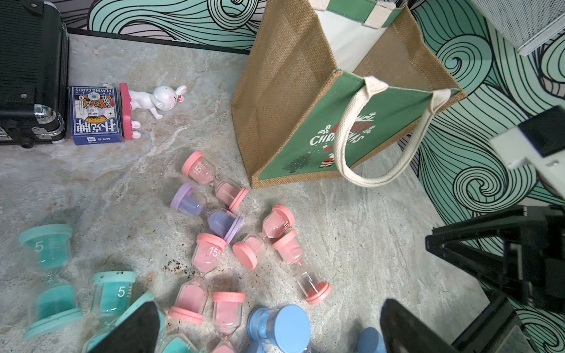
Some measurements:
nearer item, the blue hourglass @ (279, 328) vs the card pack @ (95, 114) = the blue hourglass
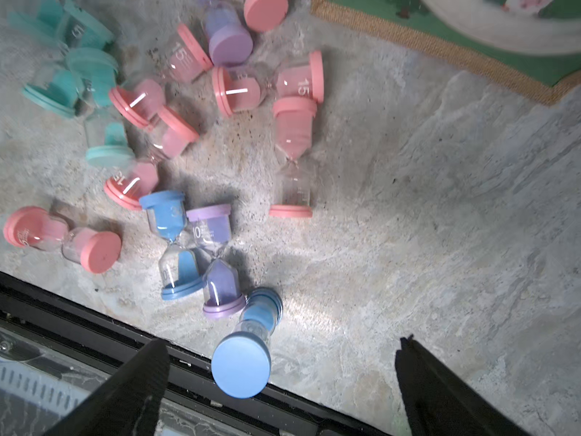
nearer item, the purple hourglass @ (208, 230) vs the blue hourglass @ (251, 336) = the blue hourglass
